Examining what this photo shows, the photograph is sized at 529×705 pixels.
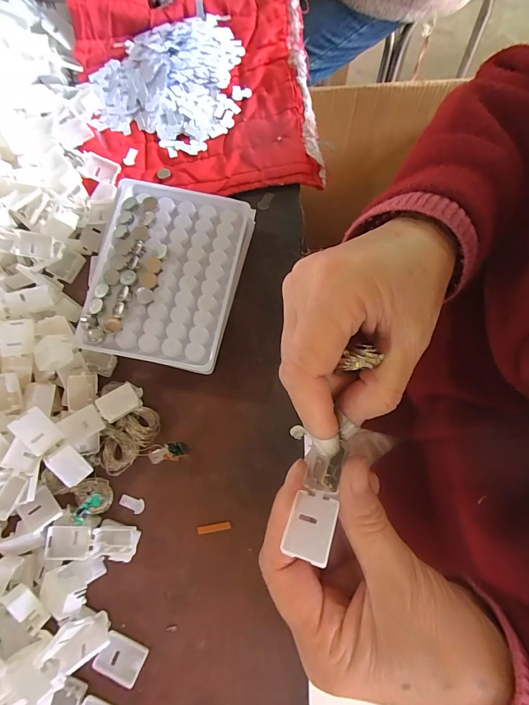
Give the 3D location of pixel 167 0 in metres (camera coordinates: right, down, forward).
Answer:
(-0.095, -0.347, 0.348)

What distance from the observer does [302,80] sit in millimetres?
315

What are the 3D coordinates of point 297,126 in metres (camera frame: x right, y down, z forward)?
(0.029, -0.197, 0.307)

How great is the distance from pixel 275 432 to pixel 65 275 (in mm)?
212

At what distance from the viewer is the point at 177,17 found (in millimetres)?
348

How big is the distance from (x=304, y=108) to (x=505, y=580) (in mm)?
415

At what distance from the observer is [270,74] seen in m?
0.32

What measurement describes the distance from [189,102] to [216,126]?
3.3 centimetres

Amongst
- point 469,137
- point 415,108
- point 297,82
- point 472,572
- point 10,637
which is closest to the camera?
point 469,137

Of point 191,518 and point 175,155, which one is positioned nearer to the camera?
point 191,518

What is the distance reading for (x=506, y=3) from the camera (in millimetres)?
1315

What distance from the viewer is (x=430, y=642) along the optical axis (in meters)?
0.14

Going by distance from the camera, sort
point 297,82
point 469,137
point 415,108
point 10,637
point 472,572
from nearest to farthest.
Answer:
point 469,137 → point 10,637 → point 472,572 → point 297,82 → point 415,108

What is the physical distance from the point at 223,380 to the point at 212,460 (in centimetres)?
5.7

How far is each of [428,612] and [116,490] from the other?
19.8cm

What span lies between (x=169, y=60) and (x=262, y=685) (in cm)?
48.2

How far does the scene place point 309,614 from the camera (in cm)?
14.5

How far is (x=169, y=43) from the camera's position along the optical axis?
328 millimetres

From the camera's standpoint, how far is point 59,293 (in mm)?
277

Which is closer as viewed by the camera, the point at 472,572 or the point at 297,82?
the point at 472,572

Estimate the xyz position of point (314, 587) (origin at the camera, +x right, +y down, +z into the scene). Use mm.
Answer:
(21, 100, 150)

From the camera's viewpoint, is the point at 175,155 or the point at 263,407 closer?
the point at 263,407

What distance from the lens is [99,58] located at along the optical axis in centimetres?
34.9
